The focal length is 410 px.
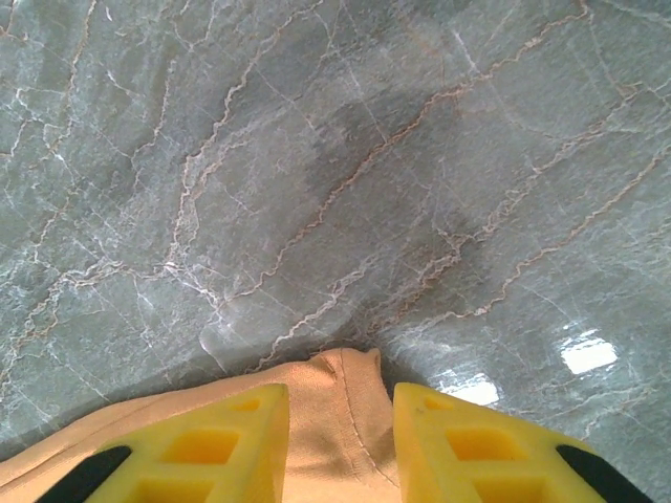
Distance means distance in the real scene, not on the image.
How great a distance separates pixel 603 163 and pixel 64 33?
13.6 centimetres

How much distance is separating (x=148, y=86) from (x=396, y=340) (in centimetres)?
9.3

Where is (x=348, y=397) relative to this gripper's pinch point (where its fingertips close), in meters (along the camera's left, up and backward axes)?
(-0.002, -0.007, -0.022)

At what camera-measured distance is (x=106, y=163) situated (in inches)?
4.35

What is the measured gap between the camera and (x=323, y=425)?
118 millimetres

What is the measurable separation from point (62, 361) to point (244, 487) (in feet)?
0.351

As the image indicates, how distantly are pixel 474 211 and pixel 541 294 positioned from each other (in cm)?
2.8

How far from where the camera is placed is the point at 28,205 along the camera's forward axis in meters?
0.117

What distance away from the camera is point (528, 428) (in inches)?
2.72

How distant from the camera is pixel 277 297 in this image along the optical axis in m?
0.114

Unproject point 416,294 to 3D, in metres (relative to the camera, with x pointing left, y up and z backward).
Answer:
(-0.020, -0.012, -0.109)

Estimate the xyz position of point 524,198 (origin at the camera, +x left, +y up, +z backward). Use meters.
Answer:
(-0.045, 0.012, -0.099)

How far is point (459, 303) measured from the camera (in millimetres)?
108

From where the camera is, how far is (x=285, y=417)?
0.285 feet

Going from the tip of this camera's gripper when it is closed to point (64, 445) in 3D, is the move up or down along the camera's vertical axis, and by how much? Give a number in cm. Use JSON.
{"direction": "down", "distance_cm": 3.1}

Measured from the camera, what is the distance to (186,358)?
0.124 m

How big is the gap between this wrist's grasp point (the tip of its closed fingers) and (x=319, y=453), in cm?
3.7

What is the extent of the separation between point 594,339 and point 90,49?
0.491 ft

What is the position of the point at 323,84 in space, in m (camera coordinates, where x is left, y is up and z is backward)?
(0.004, 0.039, -0.098)

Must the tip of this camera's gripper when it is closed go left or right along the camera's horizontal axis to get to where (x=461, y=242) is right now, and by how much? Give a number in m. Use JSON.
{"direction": "right", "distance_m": 0.031}

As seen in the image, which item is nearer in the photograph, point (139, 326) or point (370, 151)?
point (370, 151)

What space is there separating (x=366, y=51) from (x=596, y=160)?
5.9 cm

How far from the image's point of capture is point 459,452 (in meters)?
0.071

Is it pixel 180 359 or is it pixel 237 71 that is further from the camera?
pixel 180 359

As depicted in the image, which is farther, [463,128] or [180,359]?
[180,359]
